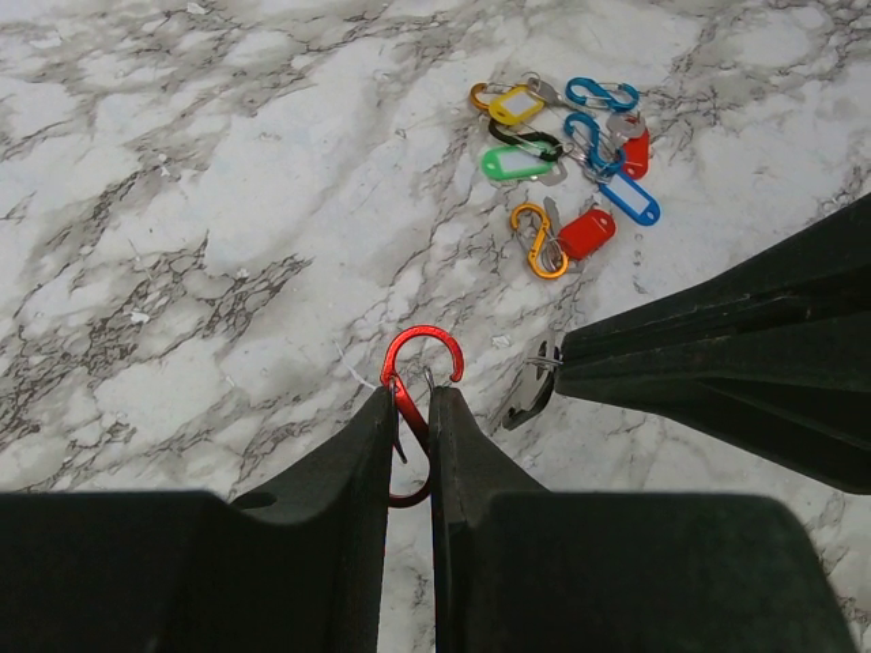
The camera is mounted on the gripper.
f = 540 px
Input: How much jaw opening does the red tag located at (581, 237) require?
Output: The red tag located at (581, 237): about 0.9 in.
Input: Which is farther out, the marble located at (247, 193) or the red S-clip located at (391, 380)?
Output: Probably the marble.
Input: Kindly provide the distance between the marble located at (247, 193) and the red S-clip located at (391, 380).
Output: It comes to 8.0 in.
